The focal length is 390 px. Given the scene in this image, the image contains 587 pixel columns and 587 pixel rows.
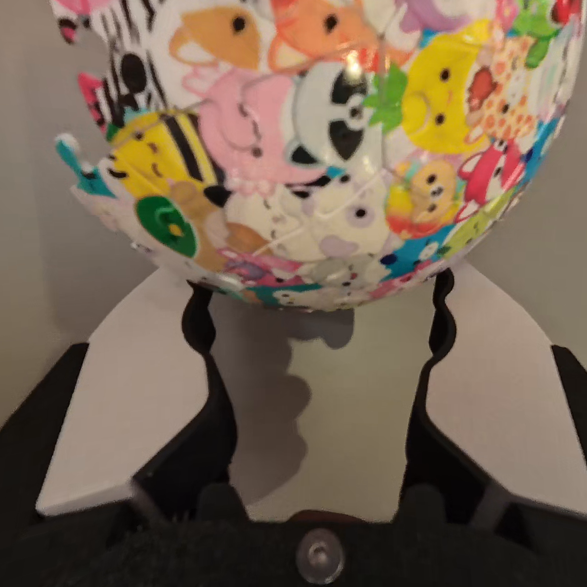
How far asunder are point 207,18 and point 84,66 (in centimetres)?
2.0

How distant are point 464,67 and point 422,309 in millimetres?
156

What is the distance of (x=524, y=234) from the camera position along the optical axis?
7.61 inches

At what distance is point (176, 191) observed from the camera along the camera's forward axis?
6.1 centimetres

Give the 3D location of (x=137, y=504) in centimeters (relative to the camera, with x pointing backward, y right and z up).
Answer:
(-6.3, -2.3, -3.2)

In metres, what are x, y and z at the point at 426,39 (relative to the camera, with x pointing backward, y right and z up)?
(-0.049, 0.018, 0.033)

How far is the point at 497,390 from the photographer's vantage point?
0.07 m

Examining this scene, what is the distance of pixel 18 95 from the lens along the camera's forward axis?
166mm

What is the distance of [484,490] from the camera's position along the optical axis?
2.39 inches

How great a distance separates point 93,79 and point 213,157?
19mm

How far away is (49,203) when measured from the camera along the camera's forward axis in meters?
0.17

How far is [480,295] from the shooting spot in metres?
0.10

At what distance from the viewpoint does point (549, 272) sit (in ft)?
0.65

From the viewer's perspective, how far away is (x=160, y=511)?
67 mm

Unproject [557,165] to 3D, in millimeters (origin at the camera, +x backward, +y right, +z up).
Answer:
(-189, 137, 66)
